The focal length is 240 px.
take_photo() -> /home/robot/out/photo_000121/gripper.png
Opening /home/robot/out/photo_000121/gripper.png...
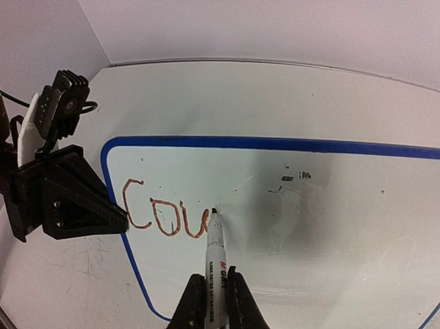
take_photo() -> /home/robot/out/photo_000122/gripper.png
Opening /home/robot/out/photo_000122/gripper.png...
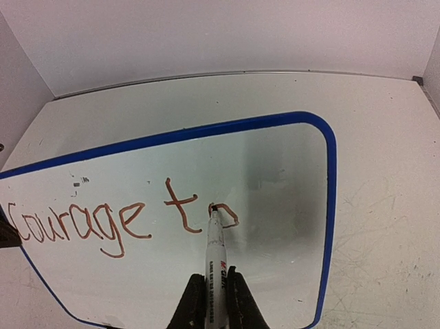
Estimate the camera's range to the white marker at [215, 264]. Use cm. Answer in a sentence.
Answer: The depth of the white marker at [215, 264] is 9.8 cm.
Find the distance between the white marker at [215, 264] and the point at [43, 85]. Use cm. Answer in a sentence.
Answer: The straight-line distance between the white marker at [215, 264] and the point at [43, 85] is 91.5 cm.
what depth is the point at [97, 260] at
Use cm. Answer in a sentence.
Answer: The z-distance from the camera to the point at [97, 260] is 17.3 cm.
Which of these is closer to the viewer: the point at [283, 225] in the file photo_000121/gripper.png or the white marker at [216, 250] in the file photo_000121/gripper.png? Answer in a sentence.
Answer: Checking the point at [283, 225] in the file photo_000121/gripper.png against the white marker at [216, 250] in the file photo_000121/gripper.png, the one with less depth is the white marker at [216, 250] in the file photo_000121/gripper.png.
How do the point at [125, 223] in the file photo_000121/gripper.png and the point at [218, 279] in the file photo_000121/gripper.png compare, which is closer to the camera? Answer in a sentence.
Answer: Of the point at [125, 223] in the file photo_000121/gripper.png and the point at [218, 279] in the file photo_000121/gripper.png, the lower depth value goes to the point at [218, 279] in the file photo_000121/gripper.png.
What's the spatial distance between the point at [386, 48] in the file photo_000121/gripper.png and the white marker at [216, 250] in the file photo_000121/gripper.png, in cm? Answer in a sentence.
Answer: Taking depth into account, the point at [386, 48] in the file photo_000121/gripper.png and the white marker at [216, 250] in the file photo_000121/gripper.png are 55.3 cm apart.
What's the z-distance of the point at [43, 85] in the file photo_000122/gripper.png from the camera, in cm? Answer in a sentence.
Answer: The camera is separated from the point at [43, 85] in the file photo_000122/gripper.png by 67.8 cm.
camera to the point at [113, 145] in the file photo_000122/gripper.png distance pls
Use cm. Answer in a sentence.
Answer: The depth of the point at [113, 145] in the file photo_000122/gripper.png is 13.4 cm.
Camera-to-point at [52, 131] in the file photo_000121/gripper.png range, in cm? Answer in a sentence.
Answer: The camera sees the point at [52, 131] in the file photo_000121/gripper.png at a depth of 15.5 cm.
